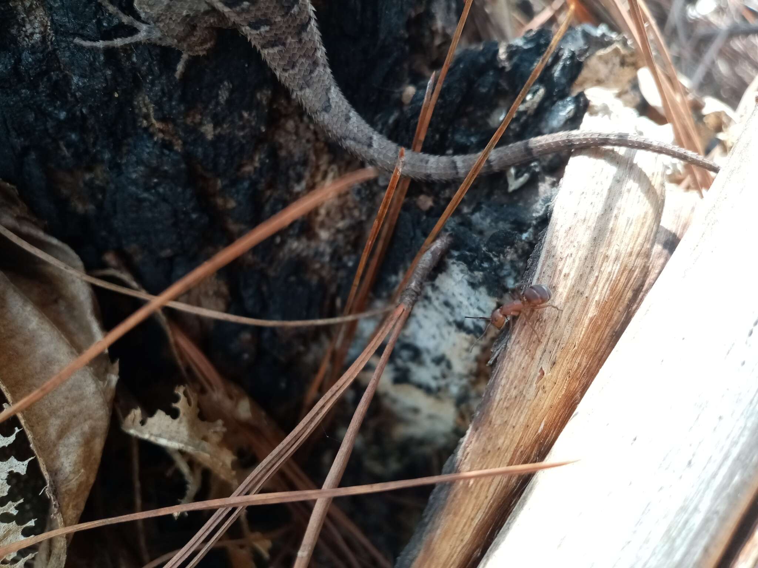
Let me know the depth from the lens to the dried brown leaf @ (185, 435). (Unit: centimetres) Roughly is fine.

12

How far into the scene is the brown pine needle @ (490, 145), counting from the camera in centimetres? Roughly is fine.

11

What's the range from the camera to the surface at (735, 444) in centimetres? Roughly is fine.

9

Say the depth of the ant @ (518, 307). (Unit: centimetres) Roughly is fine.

11

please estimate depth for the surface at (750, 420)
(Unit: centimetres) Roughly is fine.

9

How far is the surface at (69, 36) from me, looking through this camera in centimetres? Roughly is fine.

12

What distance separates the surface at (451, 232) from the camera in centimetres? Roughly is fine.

13

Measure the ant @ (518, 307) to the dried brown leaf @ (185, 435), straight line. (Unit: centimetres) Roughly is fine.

6

